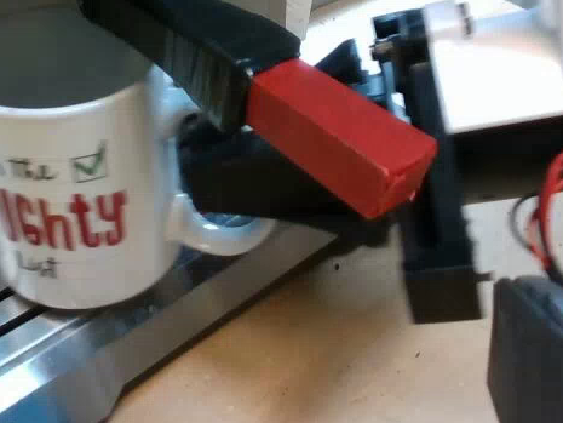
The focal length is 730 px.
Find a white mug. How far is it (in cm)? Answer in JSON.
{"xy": [55, 190], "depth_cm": 25.3}
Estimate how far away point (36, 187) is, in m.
0.252
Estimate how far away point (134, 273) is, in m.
0.295
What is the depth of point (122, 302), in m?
0.307
